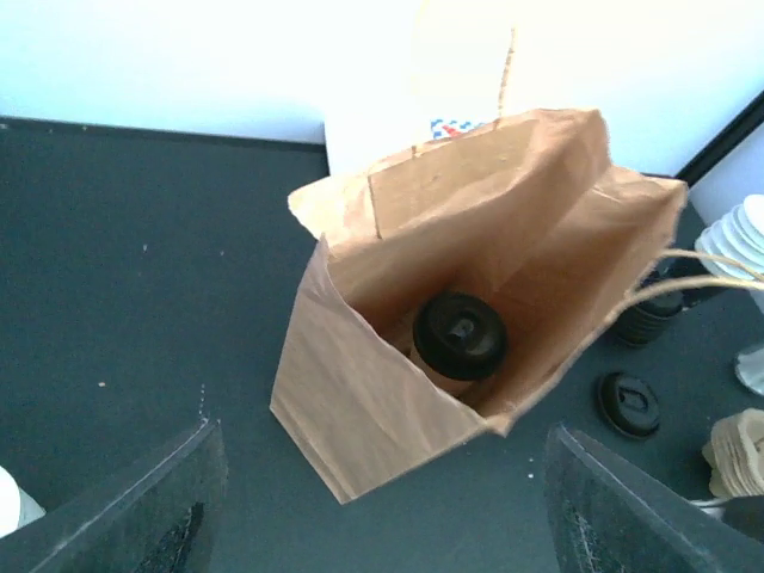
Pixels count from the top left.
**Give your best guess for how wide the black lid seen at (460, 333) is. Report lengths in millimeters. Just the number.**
85

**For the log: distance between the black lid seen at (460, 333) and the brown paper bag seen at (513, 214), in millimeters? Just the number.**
117

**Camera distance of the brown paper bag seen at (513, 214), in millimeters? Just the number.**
418

